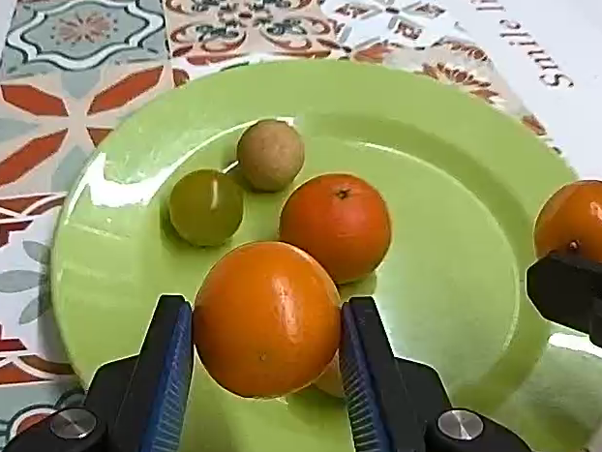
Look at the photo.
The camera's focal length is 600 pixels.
**Reply with right or left: which side of the large orange seen at (x=269, y=310) is the tangerine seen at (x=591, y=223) on in the image?**
right

**When the tangerine is moved to the large orange seen at (x=269, y=310), is the motion up or down in the image?**
down

**vertically in the picture, does the large orange seen at (x=269, y=310) go down or up to reach the green plate seen at (x=463, y=174)?**
up

